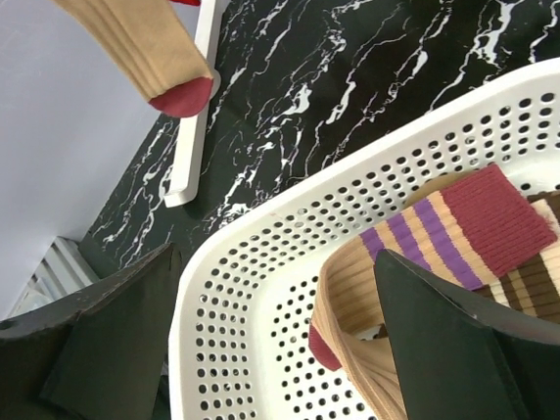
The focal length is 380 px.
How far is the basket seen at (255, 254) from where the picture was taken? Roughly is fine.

The basket seen at (255, 254) is at a depth of 13 in.

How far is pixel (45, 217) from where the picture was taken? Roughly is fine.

Pixel (45, 217) is at a depth of 23 in.

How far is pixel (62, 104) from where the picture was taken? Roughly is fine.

Pixel (62, 104) is at a depth of 21 in.

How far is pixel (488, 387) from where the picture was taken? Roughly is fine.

Pixel (488, 387) is at a depth of 3 in.

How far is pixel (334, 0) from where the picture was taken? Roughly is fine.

Pixel (334, 0) is at a depth of 18 in.

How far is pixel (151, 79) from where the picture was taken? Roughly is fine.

Pixel (151, 79) is at a depth of 13 in.

